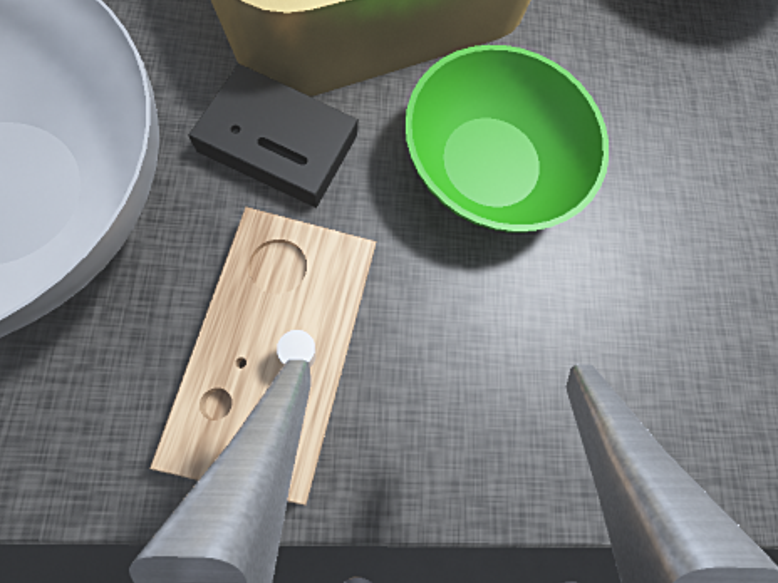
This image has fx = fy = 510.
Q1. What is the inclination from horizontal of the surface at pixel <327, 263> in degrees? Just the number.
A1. 0

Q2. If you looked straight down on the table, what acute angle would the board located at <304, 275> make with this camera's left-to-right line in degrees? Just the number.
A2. 76

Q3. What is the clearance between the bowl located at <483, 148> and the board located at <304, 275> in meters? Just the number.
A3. 0.035

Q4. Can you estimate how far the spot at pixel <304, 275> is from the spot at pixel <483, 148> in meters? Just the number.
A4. 0.119

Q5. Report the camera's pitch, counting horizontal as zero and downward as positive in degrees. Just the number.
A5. 75

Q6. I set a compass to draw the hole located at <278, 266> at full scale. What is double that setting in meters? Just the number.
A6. 0.026

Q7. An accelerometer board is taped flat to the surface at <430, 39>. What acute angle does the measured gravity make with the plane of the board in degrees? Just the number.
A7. 0

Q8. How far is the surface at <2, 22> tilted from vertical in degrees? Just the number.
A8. 41

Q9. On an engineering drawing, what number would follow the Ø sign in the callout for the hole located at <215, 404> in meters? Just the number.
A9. 0.013

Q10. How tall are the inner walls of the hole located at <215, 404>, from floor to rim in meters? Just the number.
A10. 0.010

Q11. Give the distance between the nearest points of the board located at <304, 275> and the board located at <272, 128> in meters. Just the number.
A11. 0.015

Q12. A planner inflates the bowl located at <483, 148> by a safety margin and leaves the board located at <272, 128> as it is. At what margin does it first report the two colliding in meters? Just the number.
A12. 0.027

